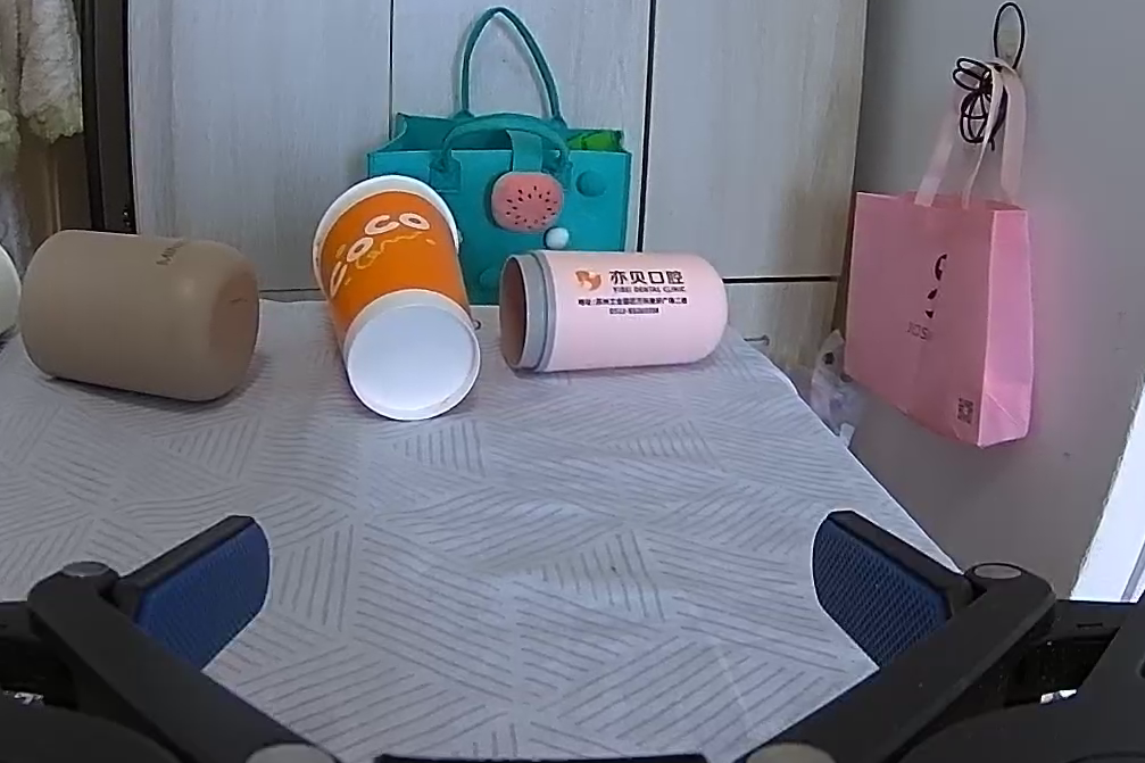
[request] Which direction, right or left from the camera's perspective, does the orange cup near 386,243 travel if someone pushes it directly toward the tan cup near 158,315?
[reply] left
[request] Would it be a mistake to describe the orange cup near 386,243 as being to the right of the tan cup near 158,315 in this photo?
[reply] no
[request] When adding a border on one side to centre the pink bag near 940,270, which side gets the border, left or right?
[reply] right
[request] If the photo were rotated a quarter turn counterclockwise, would the pink bag near 940,270 end up nearer the bottom or top?
[reply] top
